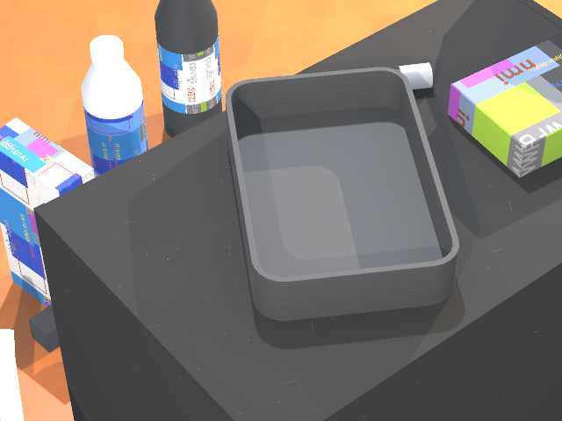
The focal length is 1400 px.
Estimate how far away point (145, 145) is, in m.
1.341
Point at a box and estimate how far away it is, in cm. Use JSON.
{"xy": [515, 108], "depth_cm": 96.9}
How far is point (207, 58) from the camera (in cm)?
133.8
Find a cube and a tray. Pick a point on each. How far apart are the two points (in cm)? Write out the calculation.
Cube: pixel (45, 329), depth: about 120.5 cm
Tray: pixel (338, 195), depth: about 94.8 cm
Gap across the image: about 26.8 cm
Depth gap = 120.5 - 94.8 = 25.7 cm
Distance = sqrt(gap across the image^2 + depth gap^2) = sqrt(26.8^2 + 25.7^2) = 37.1 cm
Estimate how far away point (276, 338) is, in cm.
86.3
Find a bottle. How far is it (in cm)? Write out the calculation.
Location: (112, 106)
Edge pixels: (83, 108), (142, 99)
Span in the image = sqrt((142 - 83)^2 + (108 - 99)^2) = 60 px
Real span: about 5.5 cm
Depth = focal length * real span / span in the image = 1400 * 5.5 / 60 = 128.3 cm
